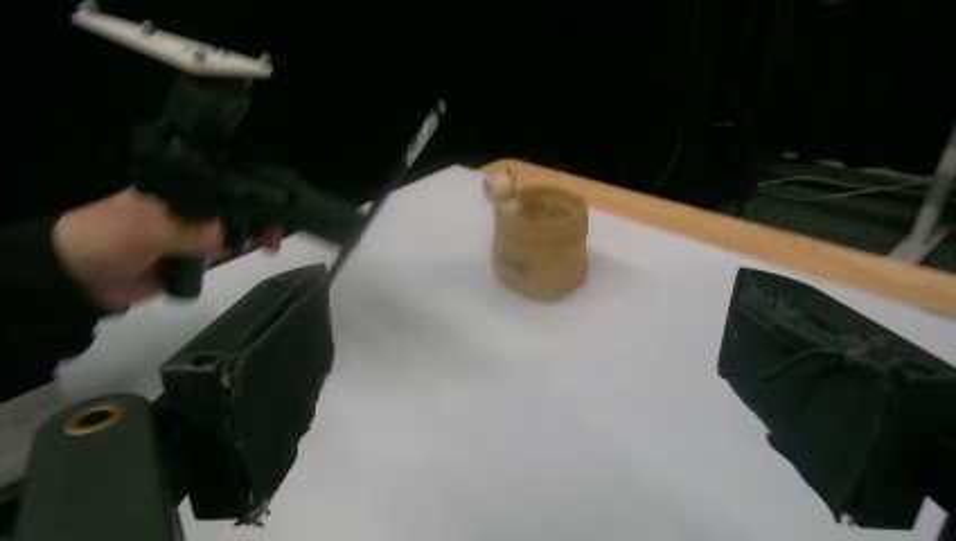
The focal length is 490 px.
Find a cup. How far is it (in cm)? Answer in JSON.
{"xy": [540, 242], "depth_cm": 38.4}
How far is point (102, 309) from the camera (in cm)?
32.1
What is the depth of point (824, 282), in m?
0.394
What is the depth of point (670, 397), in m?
0.315
